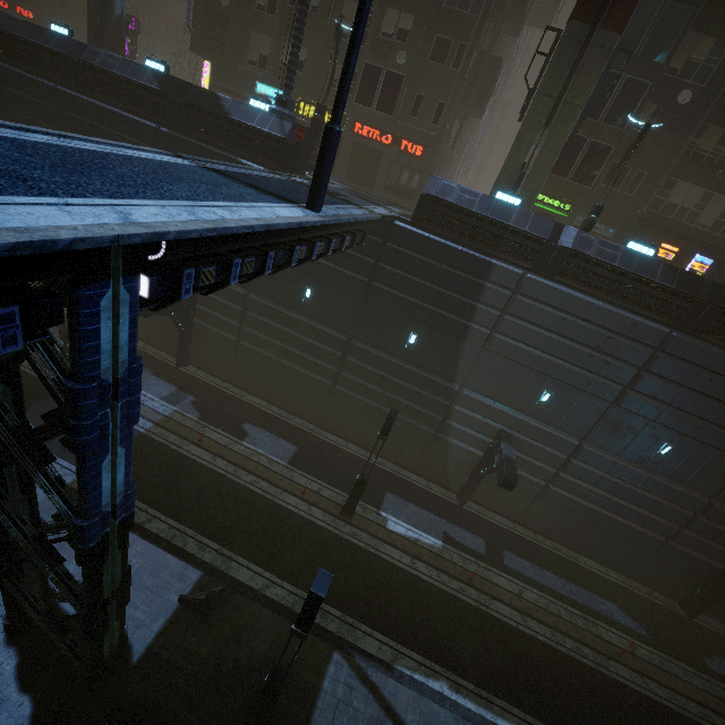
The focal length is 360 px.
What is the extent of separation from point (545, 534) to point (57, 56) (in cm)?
3454

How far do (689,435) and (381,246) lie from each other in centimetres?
1545

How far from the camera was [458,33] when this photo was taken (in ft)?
70.2

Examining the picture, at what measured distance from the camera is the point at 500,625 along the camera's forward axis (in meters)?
14.4

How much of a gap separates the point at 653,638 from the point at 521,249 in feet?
59.9

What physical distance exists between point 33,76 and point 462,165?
41.6m

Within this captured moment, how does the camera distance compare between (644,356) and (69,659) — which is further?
(644,356)

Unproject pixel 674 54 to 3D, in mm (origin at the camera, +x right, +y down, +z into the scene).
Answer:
(16143, -15908, 18750)

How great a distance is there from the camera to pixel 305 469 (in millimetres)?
18000

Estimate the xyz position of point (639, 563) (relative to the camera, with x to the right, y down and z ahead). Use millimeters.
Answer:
(14183, 10296, 18562)

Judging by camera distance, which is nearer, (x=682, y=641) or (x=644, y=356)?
(x=644, y=356)

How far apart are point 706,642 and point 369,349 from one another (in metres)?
21.0

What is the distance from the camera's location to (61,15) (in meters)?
40.1

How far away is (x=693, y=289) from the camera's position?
14.1 meters

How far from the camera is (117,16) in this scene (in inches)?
782

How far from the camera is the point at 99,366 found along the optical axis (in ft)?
16.9

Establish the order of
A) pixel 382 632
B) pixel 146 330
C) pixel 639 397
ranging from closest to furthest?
pixel 382 632, pixel 639 397, pixel 146 330

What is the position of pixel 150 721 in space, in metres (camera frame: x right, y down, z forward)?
(-5.41, 9.13, 9.23)

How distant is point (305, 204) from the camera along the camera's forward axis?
9.80m

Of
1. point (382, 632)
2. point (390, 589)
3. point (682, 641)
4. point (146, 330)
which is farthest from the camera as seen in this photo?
point (146, 330)

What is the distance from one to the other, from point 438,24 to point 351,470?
26.3 metres

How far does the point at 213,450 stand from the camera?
17.1m

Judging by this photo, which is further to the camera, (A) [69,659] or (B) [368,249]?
(B) [368,249]
